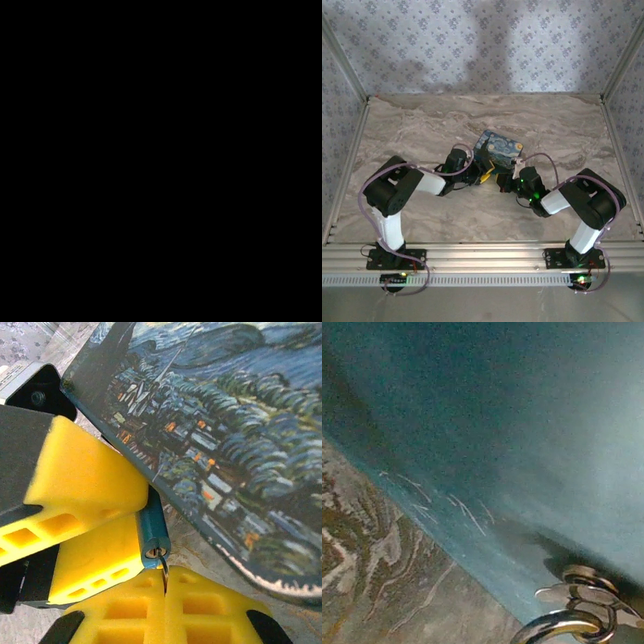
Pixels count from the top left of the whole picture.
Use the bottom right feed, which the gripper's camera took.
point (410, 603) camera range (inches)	4
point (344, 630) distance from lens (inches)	3
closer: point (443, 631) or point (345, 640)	point (345, 640)
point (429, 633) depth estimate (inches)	4
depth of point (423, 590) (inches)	4
